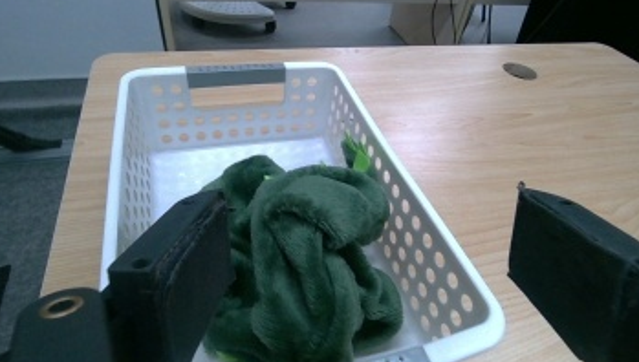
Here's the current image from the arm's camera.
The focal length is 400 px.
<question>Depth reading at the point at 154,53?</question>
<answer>0.483 m</answer>
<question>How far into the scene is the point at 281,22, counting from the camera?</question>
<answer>1.939 m</answer>
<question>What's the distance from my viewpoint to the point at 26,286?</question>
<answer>0.891 m</answer>
